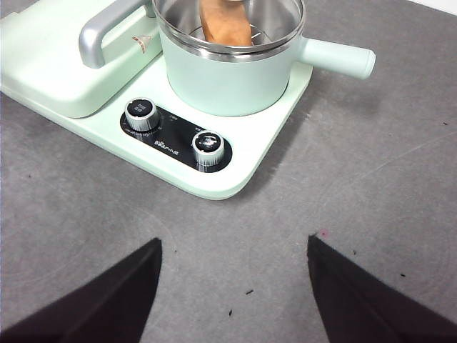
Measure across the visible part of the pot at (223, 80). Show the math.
Actual size ~ 22.5 cm
Opposite edges: (164, 58), (375, 58)
Size in the image = 375 - 164 = 211 px
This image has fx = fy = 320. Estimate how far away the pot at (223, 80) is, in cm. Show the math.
Depth = focal length * actual size / size in the image = 320 * 22.5 / 211 = 34.1 cm
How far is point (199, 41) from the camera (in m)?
0.300
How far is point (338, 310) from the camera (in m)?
0.094
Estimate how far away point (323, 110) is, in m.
0.460
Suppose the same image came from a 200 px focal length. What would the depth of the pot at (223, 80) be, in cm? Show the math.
Depth = focal length * actual size / size in the image = 200 * 22.5 / 211 = 21.3 cm
